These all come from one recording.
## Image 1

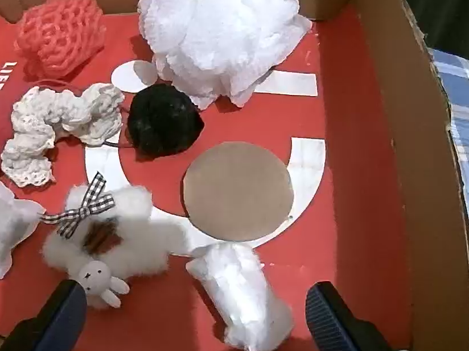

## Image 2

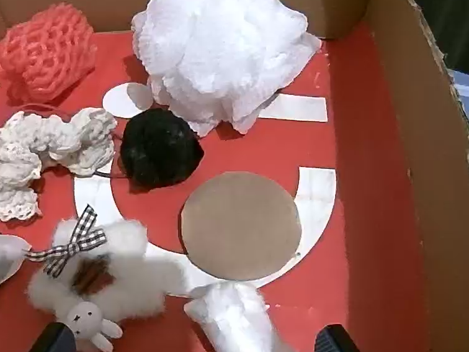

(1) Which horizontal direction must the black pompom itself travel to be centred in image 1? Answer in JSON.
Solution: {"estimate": "right"}
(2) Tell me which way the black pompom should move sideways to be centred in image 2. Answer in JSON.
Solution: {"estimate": "right"}
